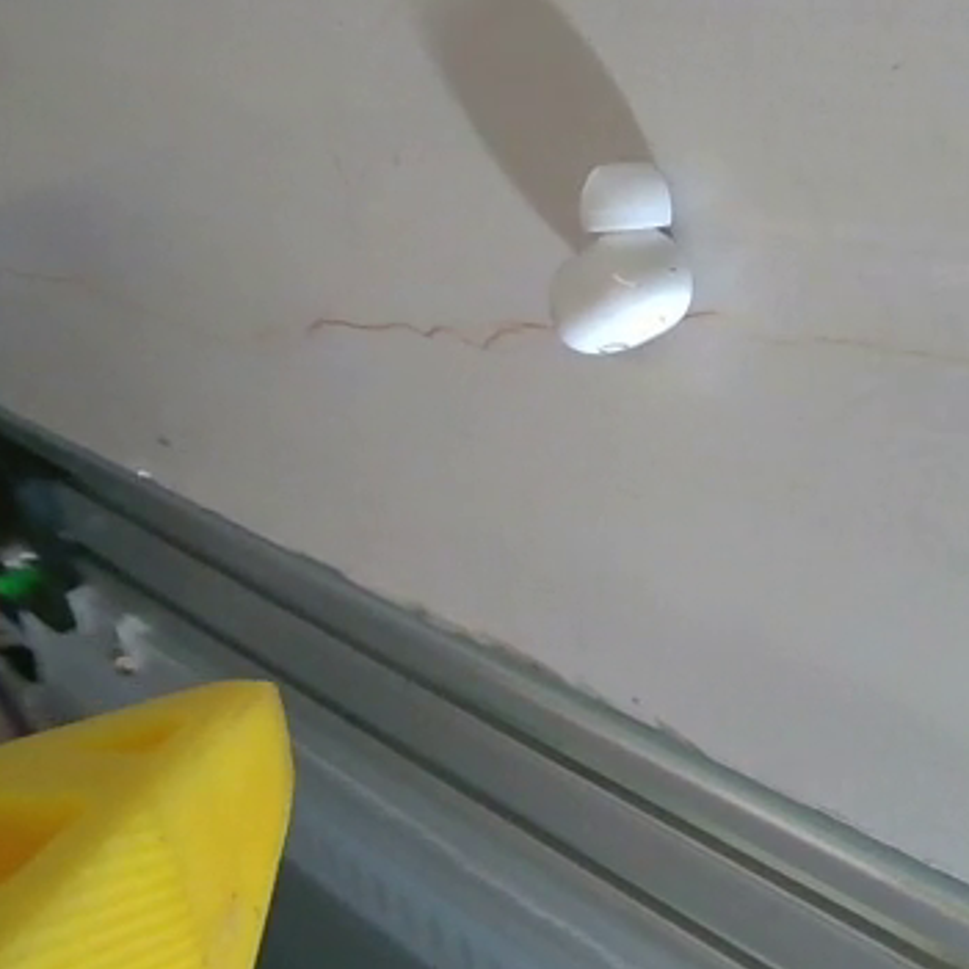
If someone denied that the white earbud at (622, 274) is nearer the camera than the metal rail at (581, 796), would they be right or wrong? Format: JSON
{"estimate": "wrong"}

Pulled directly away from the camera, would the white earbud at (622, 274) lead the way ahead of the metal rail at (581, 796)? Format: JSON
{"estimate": "no"}

